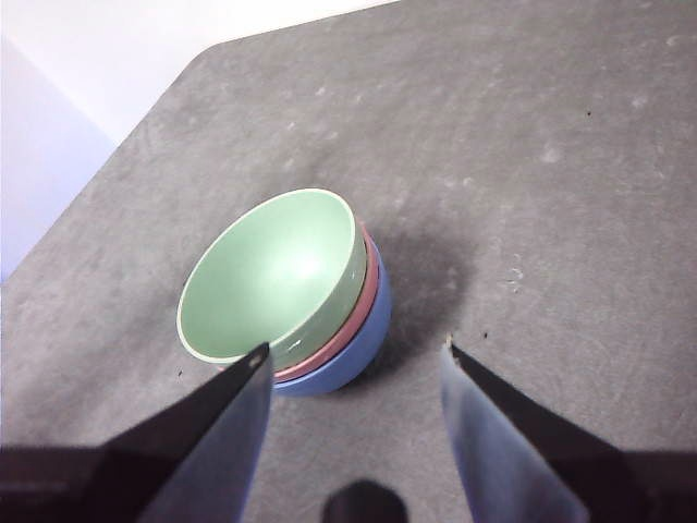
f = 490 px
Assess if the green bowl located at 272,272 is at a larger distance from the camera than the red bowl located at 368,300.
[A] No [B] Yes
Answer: B
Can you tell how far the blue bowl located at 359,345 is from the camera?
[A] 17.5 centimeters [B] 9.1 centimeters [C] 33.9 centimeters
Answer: C
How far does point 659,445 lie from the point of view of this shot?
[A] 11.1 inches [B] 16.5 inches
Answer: A
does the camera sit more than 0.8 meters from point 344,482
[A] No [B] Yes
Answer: A
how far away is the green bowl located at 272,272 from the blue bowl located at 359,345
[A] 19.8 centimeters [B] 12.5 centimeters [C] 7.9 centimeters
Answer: B
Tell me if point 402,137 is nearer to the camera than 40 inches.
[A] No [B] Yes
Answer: B
